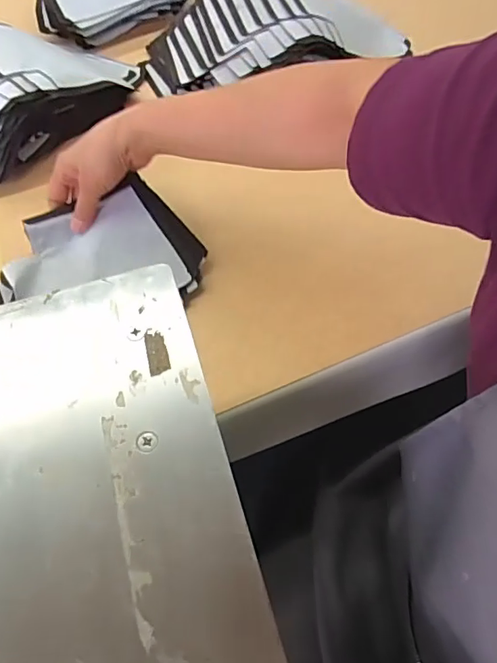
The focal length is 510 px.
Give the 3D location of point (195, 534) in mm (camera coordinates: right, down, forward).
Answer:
(-27, 104, 262)

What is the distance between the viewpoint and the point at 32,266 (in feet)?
1.662

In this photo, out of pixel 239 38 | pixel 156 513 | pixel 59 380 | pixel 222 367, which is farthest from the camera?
pixel 239 38

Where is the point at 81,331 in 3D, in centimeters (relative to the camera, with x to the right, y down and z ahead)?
(-10.6, 0.0, 32.7)

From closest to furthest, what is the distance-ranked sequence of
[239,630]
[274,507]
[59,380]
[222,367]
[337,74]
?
[239,630]
[59,380]
[337,74]
[222,367]
[274,507]

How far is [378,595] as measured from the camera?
429 millimetres

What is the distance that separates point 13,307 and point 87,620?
0.194m

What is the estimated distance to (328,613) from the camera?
422 millimetres

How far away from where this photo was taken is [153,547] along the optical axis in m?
0.259

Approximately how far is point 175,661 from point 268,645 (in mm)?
43

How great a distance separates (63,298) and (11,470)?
0.114 m

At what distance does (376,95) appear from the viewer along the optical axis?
1.083 ft

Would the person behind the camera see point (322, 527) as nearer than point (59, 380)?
No

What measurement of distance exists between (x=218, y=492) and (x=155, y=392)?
7.0 centimetres

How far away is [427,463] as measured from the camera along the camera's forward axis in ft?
0.913

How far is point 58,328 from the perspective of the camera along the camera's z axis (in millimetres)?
328

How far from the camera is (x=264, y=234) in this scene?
503 mm

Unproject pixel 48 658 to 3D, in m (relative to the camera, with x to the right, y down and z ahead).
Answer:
(-0.092, 0.150, 0.236)

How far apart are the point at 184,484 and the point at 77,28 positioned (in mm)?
663

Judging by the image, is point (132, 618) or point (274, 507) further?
point (274, 507)

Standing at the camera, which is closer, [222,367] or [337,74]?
[337,74]

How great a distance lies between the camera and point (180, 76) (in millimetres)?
622

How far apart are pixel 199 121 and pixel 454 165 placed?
0.256 metres
